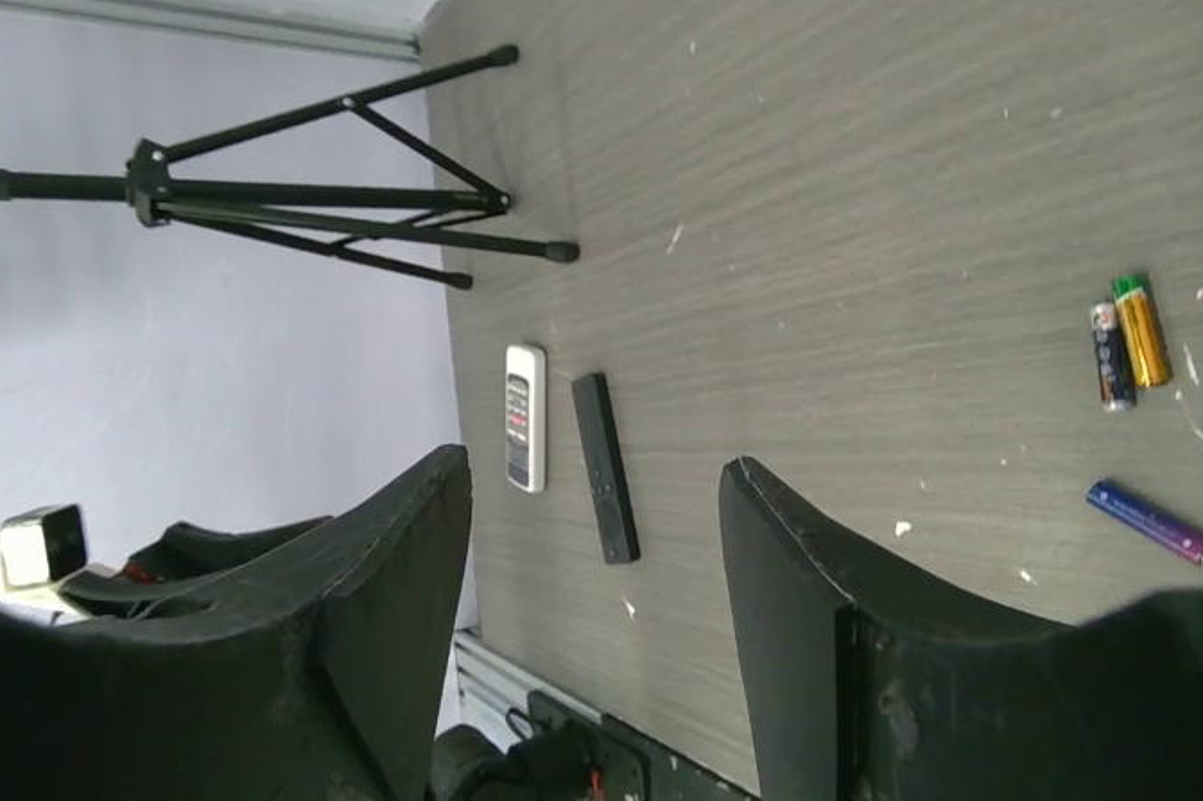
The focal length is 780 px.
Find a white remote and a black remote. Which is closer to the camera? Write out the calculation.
White remote: at (524, 357), depth ≈ 70.4 cm
Black remote: at (592, 402), depth ≈ 61.8 cm
Compare the depths: 61.8 < 70.4
Answer: black remote
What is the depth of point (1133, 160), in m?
0.292
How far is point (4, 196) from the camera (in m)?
0.517
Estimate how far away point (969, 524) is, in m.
0.364
